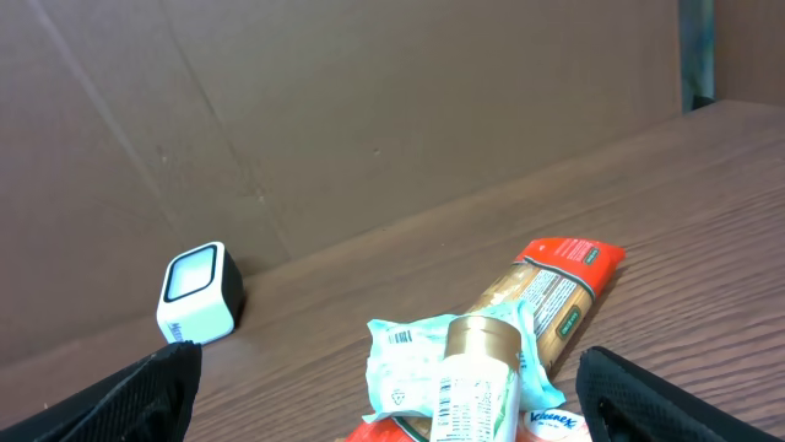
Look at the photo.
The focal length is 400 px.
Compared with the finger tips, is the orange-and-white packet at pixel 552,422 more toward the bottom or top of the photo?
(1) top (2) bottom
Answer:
2
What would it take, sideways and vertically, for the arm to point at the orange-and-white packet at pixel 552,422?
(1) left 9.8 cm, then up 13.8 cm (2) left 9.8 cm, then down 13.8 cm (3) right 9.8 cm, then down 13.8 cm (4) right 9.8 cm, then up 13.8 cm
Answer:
3
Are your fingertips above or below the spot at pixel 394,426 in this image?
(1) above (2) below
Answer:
1
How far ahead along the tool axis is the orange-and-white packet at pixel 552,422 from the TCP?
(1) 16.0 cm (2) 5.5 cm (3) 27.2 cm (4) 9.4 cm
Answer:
4
